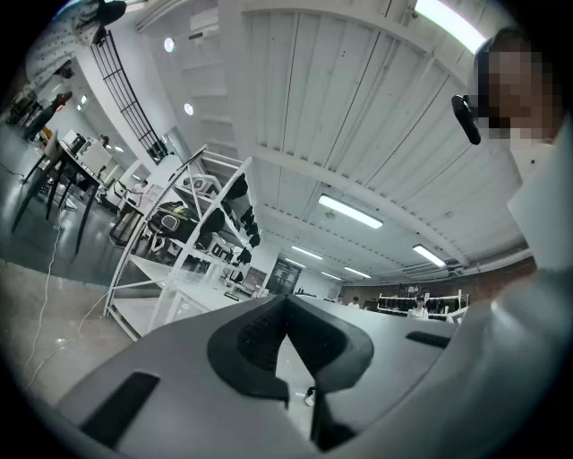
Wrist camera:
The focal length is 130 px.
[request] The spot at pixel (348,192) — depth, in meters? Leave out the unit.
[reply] 1.959
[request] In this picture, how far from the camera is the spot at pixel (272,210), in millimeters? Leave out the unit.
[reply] 3896
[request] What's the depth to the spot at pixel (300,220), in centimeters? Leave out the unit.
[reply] 384.4
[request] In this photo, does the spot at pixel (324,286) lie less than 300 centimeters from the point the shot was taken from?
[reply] no
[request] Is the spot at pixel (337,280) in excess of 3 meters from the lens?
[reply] yes
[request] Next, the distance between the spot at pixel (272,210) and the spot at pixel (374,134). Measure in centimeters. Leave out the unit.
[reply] 307.0
